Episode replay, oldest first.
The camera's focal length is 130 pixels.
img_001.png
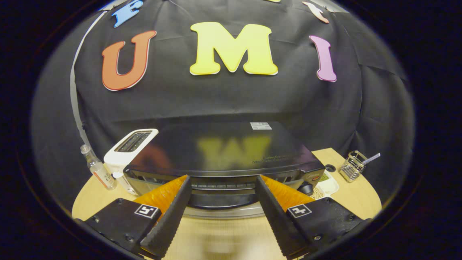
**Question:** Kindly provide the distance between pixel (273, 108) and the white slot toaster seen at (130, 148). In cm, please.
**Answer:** It's about 52.0cm.

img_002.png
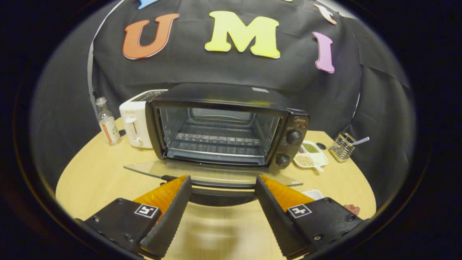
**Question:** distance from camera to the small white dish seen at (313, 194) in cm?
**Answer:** Maybe 21.9cm.

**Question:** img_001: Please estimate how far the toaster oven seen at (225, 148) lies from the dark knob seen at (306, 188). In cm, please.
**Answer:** Straight line: 16.1cm.

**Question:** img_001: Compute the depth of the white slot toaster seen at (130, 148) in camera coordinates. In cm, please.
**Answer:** That's 25.8cm.

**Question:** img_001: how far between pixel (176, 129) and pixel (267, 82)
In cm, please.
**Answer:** Approximately 38.8cm.

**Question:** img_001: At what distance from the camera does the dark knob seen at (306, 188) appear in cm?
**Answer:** I'd say 16.4cm.

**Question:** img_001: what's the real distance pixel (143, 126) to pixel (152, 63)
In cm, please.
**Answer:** It's about 29.2cm.

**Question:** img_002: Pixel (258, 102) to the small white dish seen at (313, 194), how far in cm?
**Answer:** Around 27.3cm, point to point.

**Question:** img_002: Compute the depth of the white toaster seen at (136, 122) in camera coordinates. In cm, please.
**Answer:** Around 28.8cm.

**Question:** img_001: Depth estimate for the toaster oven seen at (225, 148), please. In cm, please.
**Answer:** 21.8cm from the camera.

